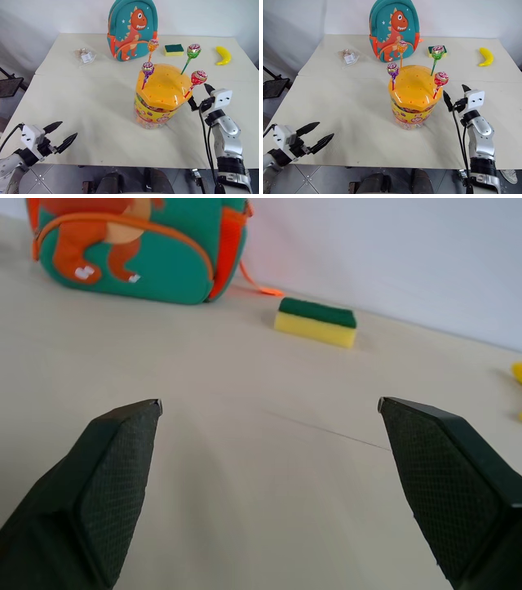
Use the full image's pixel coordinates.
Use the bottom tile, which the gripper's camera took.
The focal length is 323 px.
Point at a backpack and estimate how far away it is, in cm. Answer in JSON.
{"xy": [139, 248], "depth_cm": 37.5}
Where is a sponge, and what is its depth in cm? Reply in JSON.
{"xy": [316, 320], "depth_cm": 40.8}
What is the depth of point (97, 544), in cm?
6.1
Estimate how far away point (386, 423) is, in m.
0.100
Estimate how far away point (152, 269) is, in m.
0.387
